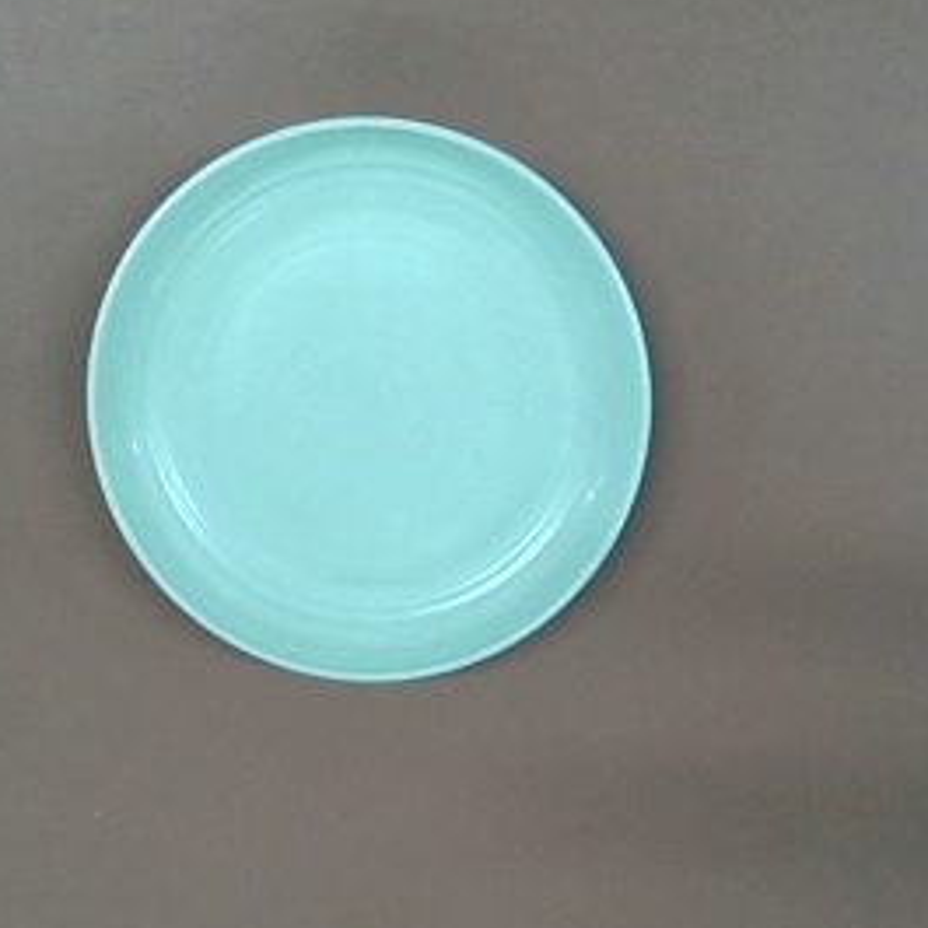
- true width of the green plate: 19.8 cm
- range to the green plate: 49.7 cm
